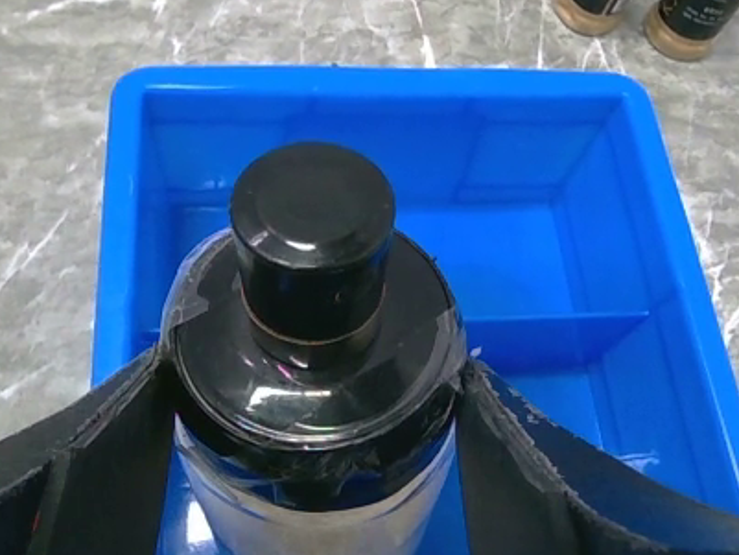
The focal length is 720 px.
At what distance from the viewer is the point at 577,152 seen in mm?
309

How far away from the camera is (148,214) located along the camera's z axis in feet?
0.821

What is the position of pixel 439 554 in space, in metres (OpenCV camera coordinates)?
(0.027, 0.106, 0.274)

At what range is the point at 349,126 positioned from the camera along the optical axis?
28.0cm

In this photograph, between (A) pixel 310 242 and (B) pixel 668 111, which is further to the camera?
(B) pixel 668 111

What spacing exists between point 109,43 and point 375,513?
305mm

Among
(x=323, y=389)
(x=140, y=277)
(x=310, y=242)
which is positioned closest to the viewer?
(x=310, y=242)

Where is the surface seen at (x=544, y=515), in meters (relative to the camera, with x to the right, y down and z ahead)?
(0.019, 0.026, 0.078)

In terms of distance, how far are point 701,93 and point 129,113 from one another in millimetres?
310

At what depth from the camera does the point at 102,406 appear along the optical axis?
0.109 metres

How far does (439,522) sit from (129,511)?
0.640 feet

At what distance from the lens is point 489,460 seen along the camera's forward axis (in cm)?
10.8

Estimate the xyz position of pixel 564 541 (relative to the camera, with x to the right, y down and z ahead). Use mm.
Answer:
(19, 26, 70)

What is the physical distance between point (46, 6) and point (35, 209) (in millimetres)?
120

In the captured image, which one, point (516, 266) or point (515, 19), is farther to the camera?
point (515, 19)

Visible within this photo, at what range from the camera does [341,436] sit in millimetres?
119

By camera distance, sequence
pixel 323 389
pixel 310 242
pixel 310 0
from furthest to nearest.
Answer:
pixel 310 0
pixel 323 389
pixel 310 242

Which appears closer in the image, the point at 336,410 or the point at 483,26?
the point at 336,410

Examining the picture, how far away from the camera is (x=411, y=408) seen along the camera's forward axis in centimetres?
12.3

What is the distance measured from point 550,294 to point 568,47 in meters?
0.155

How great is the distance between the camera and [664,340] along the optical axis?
256 mm

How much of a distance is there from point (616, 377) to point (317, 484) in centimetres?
19.7

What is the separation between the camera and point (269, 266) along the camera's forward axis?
0.101m
